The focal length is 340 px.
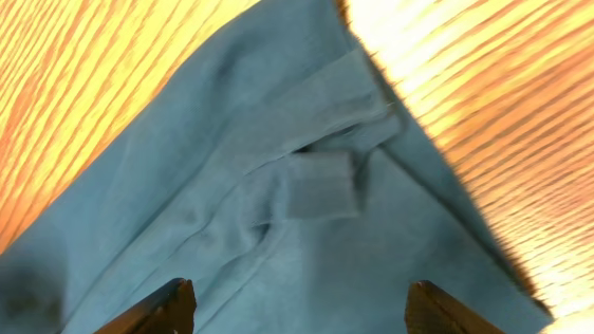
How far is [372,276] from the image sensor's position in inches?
6.62

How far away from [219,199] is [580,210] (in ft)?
0.56

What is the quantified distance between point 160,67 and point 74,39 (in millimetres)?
63

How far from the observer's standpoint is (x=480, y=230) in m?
0.16

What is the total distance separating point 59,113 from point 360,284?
218 millimetres

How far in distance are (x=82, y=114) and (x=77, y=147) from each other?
0.92 inches

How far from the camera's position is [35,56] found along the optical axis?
0.22m

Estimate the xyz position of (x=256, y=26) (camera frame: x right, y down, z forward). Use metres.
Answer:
(-0.019, -0.064, 0.158)

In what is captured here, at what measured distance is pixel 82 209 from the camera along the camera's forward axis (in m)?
0.23

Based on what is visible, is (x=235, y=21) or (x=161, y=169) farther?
(x=161, y=169)

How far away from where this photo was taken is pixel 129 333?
0.06 metres

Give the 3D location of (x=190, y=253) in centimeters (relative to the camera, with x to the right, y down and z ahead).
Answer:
(-6.1, 4.9, 19.6)

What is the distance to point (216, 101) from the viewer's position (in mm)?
174

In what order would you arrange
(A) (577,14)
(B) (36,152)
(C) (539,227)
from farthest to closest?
(B) (36,152)
(C) (539,227)
(A) (577,14)

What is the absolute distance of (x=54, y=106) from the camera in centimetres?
22.5

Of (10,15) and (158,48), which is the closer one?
(158,48)

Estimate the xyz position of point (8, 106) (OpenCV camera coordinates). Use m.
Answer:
(-0.200, -0.042, 0.238)

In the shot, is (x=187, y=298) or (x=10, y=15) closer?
(x=187, y=298)

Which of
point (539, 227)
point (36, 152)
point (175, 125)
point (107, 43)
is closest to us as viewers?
point (539, 227)

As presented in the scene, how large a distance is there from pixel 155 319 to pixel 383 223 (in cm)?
11.8

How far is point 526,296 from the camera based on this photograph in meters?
0.16

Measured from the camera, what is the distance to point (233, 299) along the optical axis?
19.6 centimetres

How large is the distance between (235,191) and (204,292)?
2.74 inches
